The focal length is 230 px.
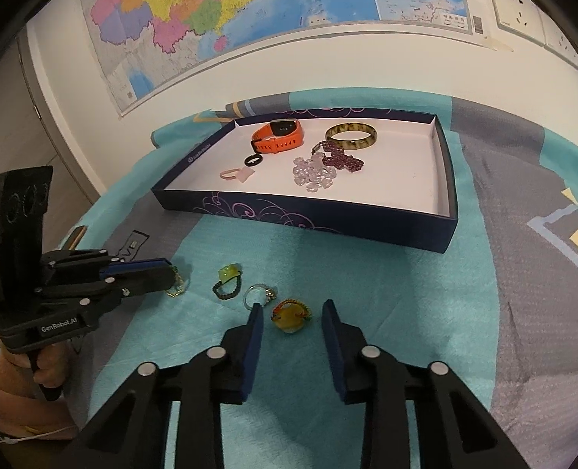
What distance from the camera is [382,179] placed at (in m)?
0.191

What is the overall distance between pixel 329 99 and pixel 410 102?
123 millimetres

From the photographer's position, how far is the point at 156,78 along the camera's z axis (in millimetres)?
411

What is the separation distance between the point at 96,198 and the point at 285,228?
1.498 meters

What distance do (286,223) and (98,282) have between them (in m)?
0.143

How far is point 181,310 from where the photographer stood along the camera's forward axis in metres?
0.150

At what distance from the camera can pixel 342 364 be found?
0.071m

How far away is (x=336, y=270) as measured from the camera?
5.60 inches

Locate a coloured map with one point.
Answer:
[228, 32]

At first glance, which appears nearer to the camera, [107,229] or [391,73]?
[391,73]

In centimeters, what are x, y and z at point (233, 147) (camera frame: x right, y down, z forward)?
(-8.0, -12.8, 31.7)

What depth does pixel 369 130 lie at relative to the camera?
0.832 ft

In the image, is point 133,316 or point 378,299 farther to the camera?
point 133,316

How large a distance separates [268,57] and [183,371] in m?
0.429

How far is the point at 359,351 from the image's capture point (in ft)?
0.248

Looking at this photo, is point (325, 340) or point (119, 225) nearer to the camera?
point (325, 340)

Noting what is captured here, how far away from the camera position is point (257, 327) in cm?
9.9

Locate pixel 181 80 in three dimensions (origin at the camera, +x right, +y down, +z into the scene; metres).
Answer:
(-0.241, -0.354, 0.401)
